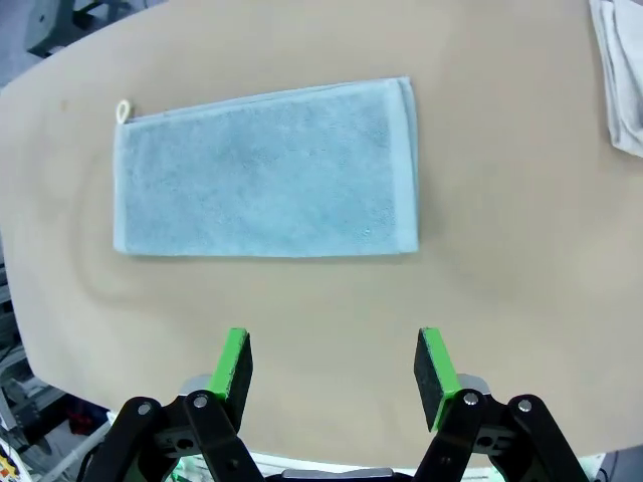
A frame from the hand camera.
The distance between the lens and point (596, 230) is 11.7 inches.
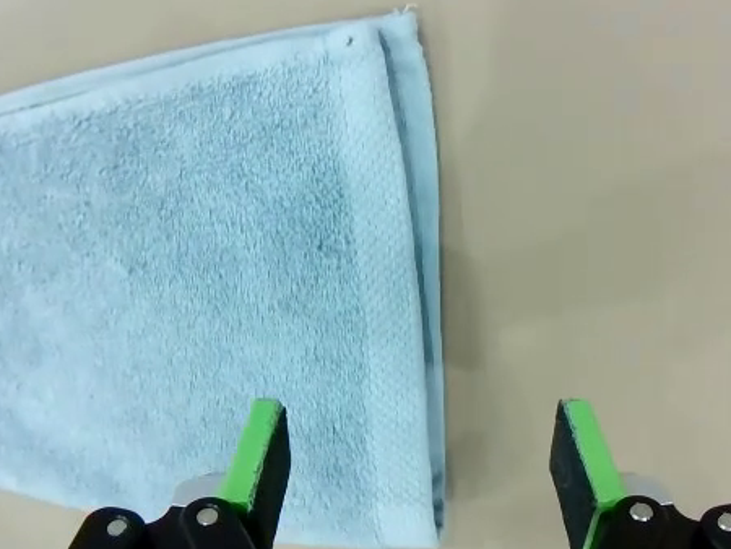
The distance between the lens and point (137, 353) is 8.0 inches.
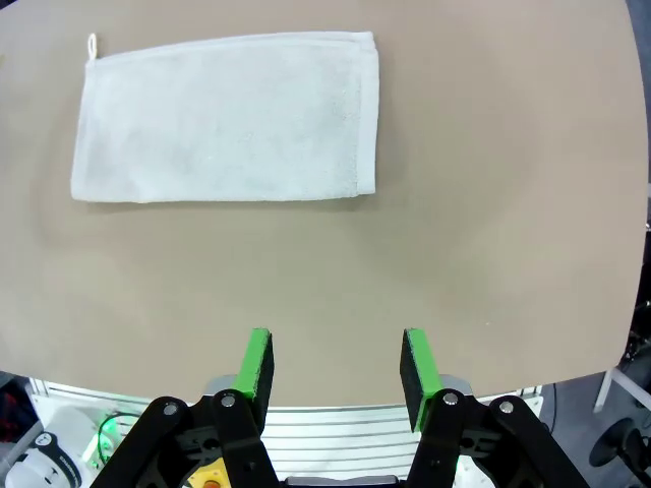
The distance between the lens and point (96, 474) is 21.0 inches.
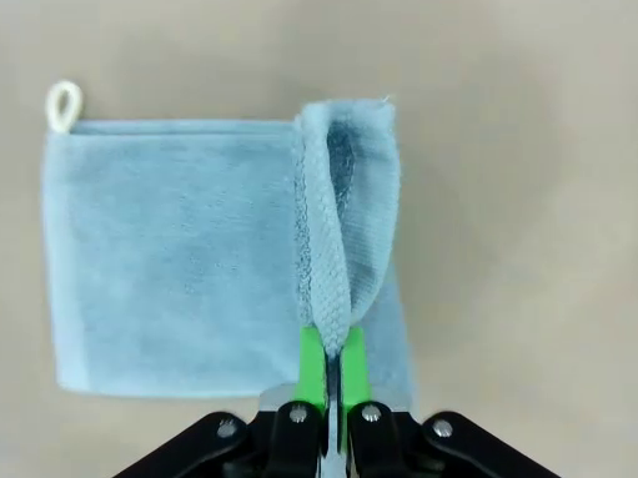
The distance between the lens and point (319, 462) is 3.5 inches.
